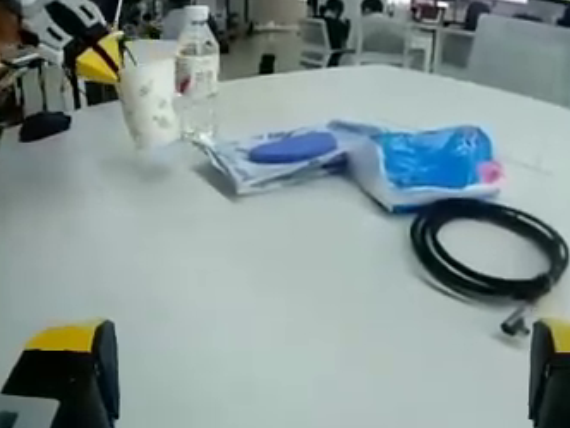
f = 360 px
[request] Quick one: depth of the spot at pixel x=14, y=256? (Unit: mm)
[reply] 256 millimeters
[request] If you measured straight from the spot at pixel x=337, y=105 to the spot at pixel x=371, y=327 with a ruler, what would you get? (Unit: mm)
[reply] 517 millimeters
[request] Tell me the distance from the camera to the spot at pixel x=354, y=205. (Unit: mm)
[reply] 341 millimeters
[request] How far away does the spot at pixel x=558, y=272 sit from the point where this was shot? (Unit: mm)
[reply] 215 millimeters
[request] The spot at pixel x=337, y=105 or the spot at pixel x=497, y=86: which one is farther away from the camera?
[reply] the spot at pixel x=497, y=86
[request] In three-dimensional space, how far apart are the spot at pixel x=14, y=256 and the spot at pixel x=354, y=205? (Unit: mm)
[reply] 320 millimeters
